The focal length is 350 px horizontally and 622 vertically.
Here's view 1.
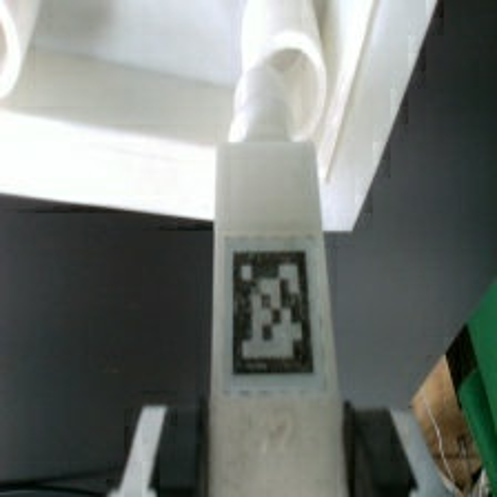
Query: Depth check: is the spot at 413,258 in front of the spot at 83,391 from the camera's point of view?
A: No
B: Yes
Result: B
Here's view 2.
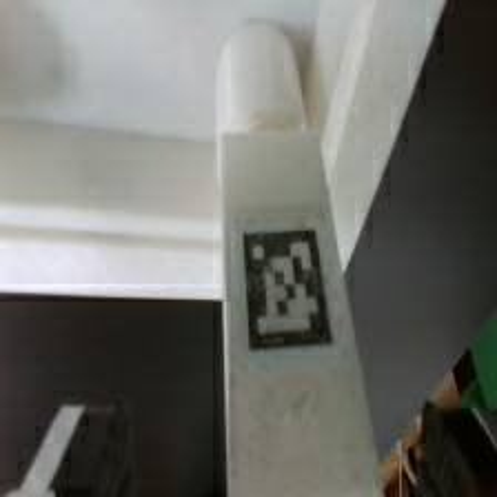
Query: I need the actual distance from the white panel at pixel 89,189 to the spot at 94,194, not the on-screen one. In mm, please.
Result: 2 mm.
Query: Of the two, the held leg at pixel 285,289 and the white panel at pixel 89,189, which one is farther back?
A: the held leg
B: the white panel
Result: B
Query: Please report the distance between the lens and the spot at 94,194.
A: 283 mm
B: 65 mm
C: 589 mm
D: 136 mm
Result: D
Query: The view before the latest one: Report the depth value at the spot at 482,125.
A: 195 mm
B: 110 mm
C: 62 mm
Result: A
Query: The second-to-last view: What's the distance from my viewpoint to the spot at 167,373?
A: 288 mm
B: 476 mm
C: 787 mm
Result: A
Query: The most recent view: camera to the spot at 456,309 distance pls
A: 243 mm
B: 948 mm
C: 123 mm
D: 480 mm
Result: A
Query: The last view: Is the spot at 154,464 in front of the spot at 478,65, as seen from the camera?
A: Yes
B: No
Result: B
